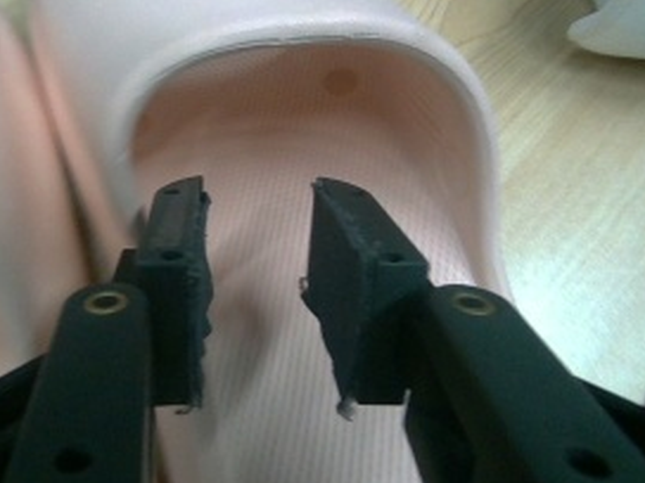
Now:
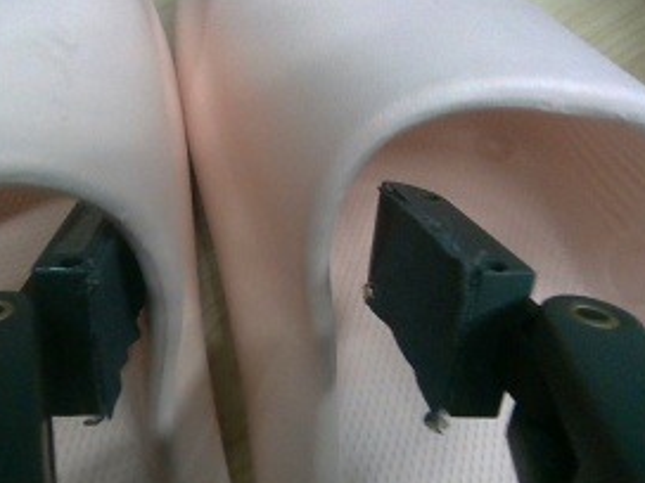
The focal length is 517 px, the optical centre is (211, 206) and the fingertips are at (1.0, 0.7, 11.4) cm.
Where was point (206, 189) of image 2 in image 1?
[79, 185]
